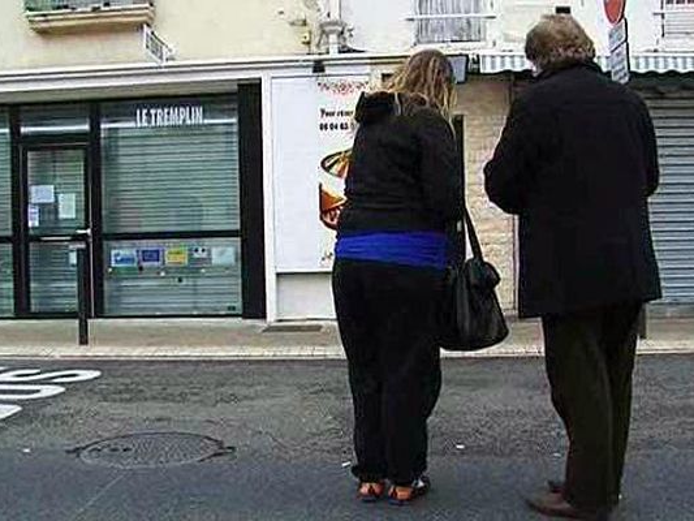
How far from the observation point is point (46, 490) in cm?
498

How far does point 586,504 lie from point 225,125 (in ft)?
30.8

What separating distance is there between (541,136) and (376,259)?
2.92ft

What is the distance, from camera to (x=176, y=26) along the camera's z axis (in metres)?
12.6

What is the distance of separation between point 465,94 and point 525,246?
28.0ft

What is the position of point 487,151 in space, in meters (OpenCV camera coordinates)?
(1.75, -1.35, 12.57)

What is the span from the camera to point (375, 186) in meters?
4.50

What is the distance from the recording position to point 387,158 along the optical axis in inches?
176

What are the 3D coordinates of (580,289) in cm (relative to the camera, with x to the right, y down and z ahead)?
(95, 12, 412)

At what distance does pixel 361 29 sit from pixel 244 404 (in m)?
6.61

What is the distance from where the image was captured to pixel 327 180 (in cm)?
1233

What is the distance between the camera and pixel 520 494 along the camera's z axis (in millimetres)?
4770

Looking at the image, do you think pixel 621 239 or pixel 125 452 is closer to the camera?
pixel 621 239

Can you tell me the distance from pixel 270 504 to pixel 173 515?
1.47 feet

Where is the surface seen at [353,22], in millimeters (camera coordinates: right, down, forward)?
(80, -2931, 12438)

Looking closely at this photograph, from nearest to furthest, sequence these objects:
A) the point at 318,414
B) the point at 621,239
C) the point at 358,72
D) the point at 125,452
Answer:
the point at 621,239
the point at 125,452
the point at 318,414
the point at 358,72

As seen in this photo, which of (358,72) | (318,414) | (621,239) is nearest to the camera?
(621,239)

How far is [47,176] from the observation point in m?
13.2

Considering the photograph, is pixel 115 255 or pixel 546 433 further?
pixel 115 255

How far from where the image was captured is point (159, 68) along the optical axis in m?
12.2

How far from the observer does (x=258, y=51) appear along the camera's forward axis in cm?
1245

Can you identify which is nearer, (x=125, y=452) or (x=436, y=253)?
(x=436, y=253)

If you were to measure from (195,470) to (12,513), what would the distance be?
1.01m
